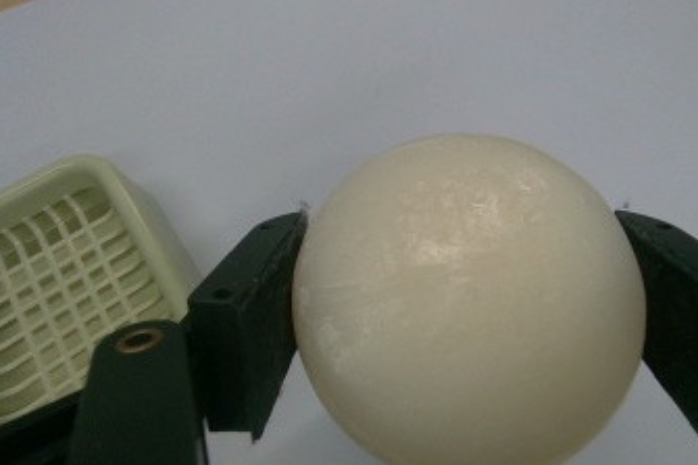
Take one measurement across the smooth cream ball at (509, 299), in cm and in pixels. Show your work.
Physical size ~ 6.1 cm
Edges: (294, 299), (642, 299)
Size in pixels = 642 - 294 = 348 px
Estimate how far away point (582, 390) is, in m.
0.07
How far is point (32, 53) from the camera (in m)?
0.27
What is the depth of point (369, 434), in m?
0.07
